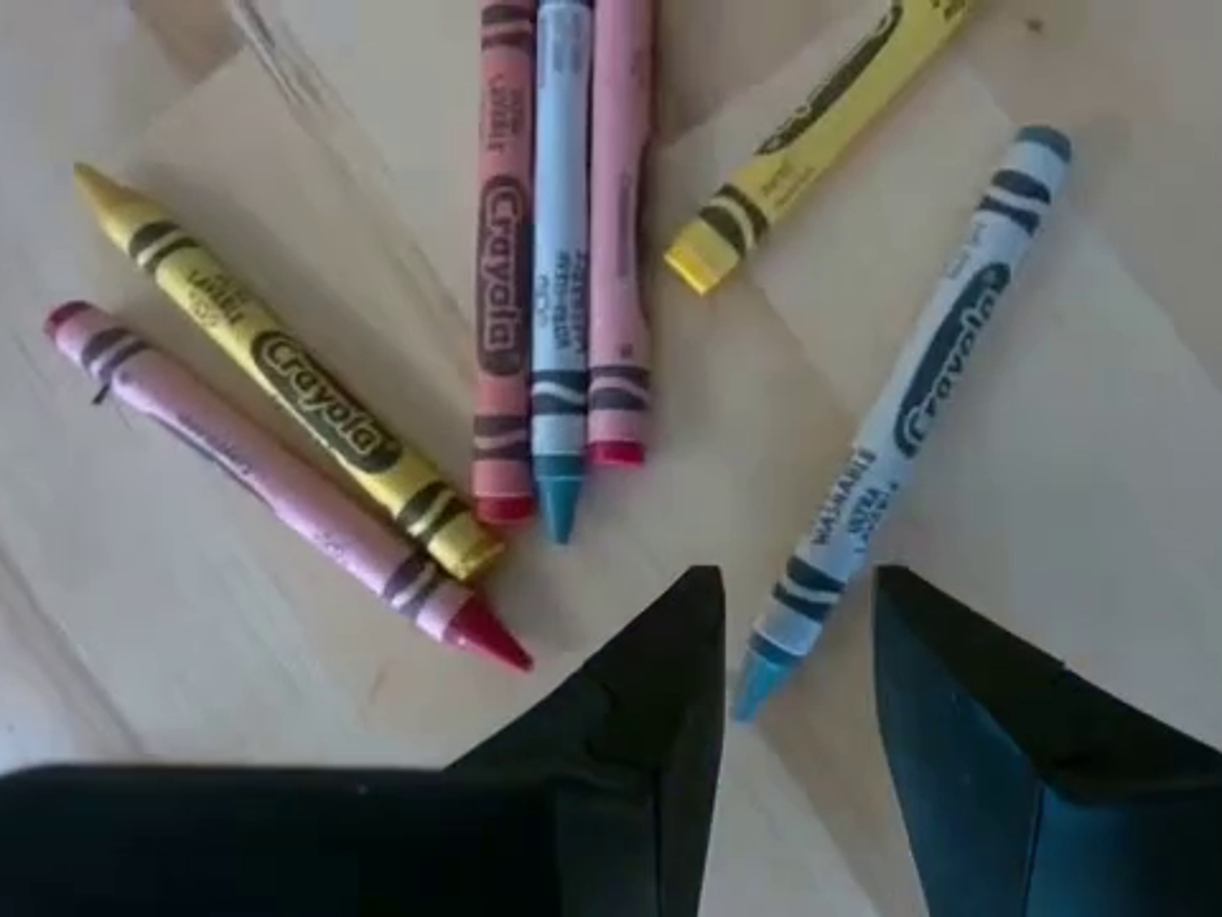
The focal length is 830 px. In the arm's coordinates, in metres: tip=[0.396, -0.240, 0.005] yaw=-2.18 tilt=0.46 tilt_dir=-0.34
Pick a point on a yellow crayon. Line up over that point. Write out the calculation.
Yellow crayon: pixel (268, 370)
Going straight down, the gripper lands at: (808, 605)
Offset right in the picture ≈ -0.080 m
Offset up in the picture ≈ 0.034 m
Picture right, in the arm's axes = (cos(yaw), sin(yaw)) = (cos(-2.18), sin(-2.18)) = (-0.572, -0.820)
Picture up, in the arm's axes = (-sin(yaw), cos(yaw)) = (0.820, -0.572)
Move = offset right × picture right + offset up × picture up = -0.080 × (-0.572, -0.820) + 0.034 × (0.820, -0.572) = (0.074, 0.046) m
New position = tip + move = (0.396, -0.240) + (0.074, 0.046) = (0.470, -0.194) m
Length of the move = √(0.074² + 0.046²) = 0.087 m
Lined up already (within 0.02 m)? 0.087 ≥ 0.02, so no
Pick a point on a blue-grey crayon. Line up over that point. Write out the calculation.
Blue-grey crayon: pixel (912, 419)
Going straight down, the gripper lands at: (808, 605)
Offset right in the picture ≈ 0.015 m
Offset up in the picture ≈ 0.025 m
Picture right, in the arm's axes = (cos(yaw), sin(yaw)) = (cos(-2.18), sin(-2.18)) = (-0.572, -0.820)
Picture up, in the arm's axes = (-sin(yaw), cos(yaw)) = (0.820, -0.572)
Move = offset right × picture right + offset up × picture up = 0.015 × (-0.572, -0.820) + 0.025 × (0.820, -0.572) = (0.012, -0.027) m
New position = tip + move = (0.396, -0.240) + (0.012, -0.027) = (0.408, -0.267) m
Length of the move = √(0.012² + (-0.027)²) = 0.030 m
Lined up already (within 0.02 m)? 0.030 ≥ 0.02, so no
